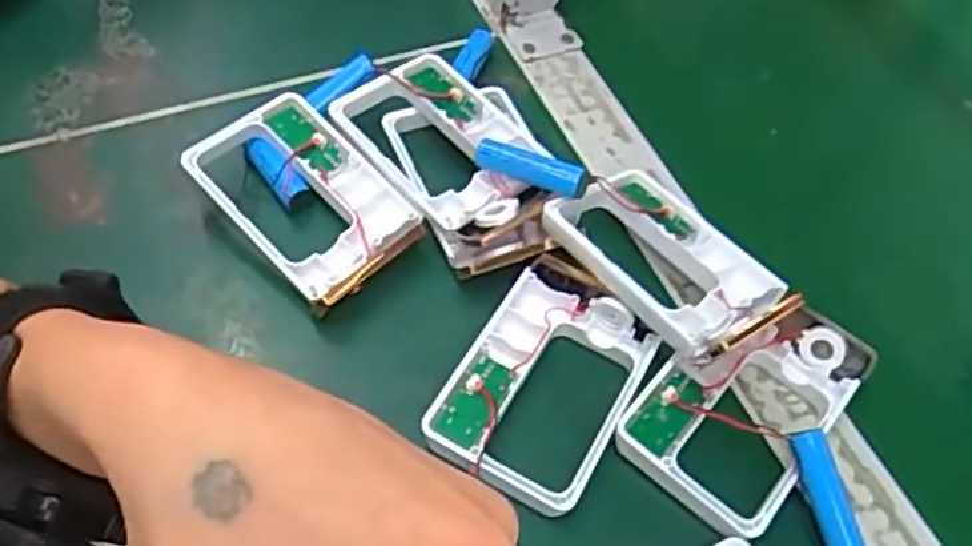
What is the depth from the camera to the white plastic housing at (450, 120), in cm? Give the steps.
Edge pixels: (370, 81), (516, 212)
Actual size across the line of sight ≈ 9.7 cm
Size in the image = √((516 − 370)² + (212 − 81)²) = 196 px
Focal length ≈ 860 px
Distance = focal length × actual size ÷ size in the image = 860 × 9.7 ÷ 196 = 42.6 cm
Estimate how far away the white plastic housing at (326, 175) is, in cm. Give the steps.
Edge pixels: (231, 123), (375, 272)
Actual size across the line of sight ≈ 9.7 cm
Size in the image = √((375 − 231)² + (272 − 123)²) = 207 px
Distance = focal length × actual size ÷ size in the image = 860 × 9.7 ÷ 207 = 40.3 cm
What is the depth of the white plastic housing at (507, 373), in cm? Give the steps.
Edge pixels: (613, 297), (501, 491)
Actual size across the line of sight ≈ 9.3 cm
Size in the image = √((613 − 501)² + (491 − 297)²) = 224 px
Distance = focal length × actual size ÷ size in the image = 860 × 9.3 ÷ 224 = 35.7 cm
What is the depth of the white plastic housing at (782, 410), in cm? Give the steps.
Edge pixels: (823, 326), (695, 515)
Actual size across the line of sight ≈ 9.6 cm
Size in the image = √((823 − 695)² + (515 − 326)²) = 228 px
Distance = focal length × actual size ÷ size in the image = 860 × 9.6 ÷ 228 = 36.2 cm
